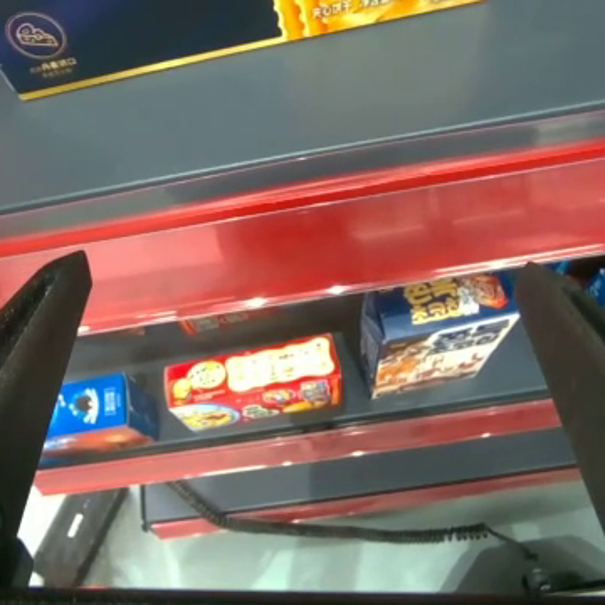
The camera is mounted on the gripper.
Is the red edge strip most distant from the left or right edge of the photo? -> left
Which side edge, right or left, would the red edge strip leave the frame through if it took the shortest horizontal path out? -> right
